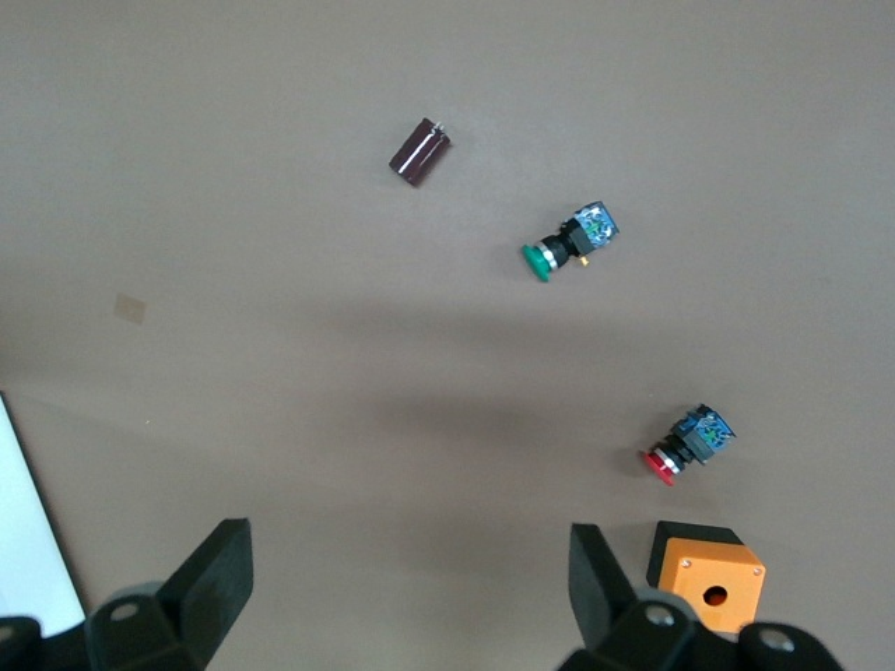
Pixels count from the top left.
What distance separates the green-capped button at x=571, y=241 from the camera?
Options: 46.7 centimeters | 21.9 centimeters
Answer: 46.7 centimeters
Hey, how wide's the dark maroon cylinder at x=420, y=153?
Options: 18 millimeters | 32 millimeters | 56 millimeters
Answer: 32 millimeters
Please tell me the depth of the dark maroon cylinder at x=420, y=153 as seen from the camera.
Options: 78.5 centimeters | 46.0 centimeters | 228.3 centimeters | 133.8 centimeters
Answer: 46.0 centimeters
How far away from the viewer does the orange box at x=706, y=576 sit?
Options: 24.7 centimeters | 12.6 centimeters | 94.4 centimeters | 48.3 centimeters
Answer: 48.3 centimeters
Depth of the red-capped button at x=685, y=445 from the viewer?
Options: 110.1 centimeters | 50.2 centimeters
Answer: 50.2 centimeters
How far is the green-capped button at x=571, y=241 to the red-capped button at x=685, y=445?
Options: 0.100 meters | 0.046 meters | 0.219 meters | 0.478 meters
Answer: 0.219 meters
